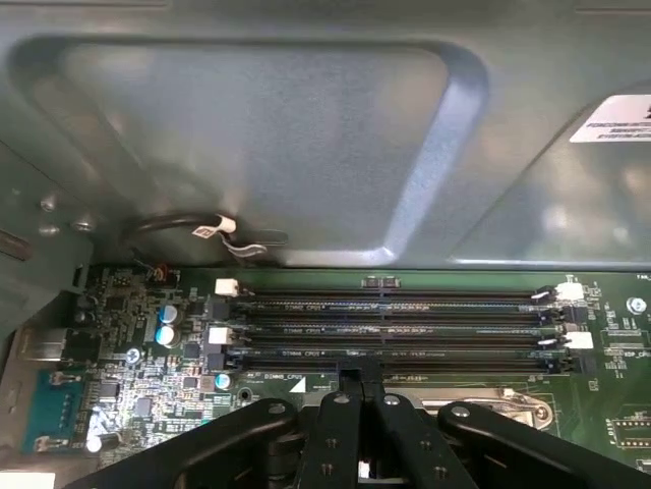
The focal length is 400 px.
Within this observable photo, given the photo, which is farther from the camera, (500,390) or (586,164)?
(500,390)

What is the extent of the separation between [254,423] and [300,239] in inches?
3.28

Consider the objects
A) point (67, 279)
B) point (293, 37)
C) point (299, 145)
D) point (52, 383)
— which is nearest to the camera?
point (293, 37)

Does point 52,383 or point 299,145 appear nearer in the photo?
point 299,145

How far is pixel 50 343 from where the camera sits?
153mm

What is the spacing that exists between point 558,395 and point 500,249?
0.070m

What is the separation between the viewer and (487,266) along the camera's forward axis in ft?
0.604

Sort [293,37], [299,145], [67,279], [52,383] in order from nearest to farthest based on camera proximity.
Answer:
[293,37] → [299,145] → [67,279] → [52,383]

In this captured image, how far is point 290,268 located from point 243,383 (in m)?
0.055

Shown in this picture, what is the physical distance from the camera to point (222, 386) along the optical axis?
0.165 m

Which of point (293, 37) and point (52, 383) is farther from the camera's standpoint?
point (52, 383)

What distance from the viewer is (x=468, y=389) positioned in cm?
17.1

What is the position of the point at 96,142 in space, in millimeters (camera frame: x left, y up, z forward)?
(57, 26, 98)

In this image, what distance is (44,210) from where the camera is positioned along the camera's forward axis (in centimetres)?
12.2

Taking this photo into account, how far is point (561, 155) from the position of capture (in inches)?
3.90

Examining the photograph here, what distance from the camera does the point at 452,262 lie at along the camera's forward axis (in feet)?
0.592

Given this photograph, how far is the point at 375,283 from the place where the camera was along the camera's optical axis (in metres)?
0.186

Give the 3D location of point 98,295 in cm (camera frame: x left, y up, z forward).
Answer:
(10.6, -2.2, 18.4)

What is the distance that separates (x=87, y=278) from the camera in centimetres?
18.7

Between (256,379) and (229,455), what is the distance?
8.3 centimetres

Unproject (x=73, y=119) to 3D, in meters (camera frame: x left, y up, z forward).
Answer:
(0.057, 0.029, 0.090)

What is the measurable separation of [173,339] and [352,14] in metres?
0.151
